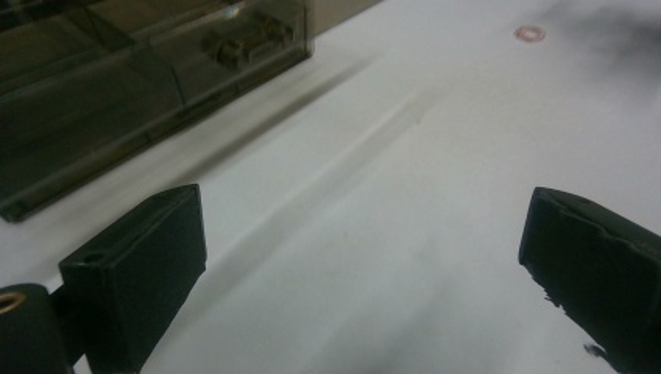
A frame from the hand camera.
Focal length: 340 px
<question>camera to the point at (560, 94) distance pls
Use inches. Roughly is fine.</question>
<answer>The point at (560, 94) sits about 10 inches away.</answer>
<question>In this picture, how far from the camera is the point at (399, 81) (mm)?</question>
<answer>It's roughly 272 millimetres from the lens.</answer>
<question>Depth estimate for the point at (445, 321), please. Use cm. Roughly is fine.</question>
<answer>15 centimetres, roughly.</answer>
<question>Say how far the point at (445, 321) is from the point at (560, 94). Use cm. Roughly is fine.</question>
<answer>It's about 22 centimetres.</answer>
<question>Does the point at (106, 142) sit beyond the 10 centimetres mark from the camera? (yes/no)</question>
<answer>Yes.</answer>
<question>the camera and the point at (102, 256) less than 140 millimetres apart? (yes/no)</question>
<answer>Yes.</answer>
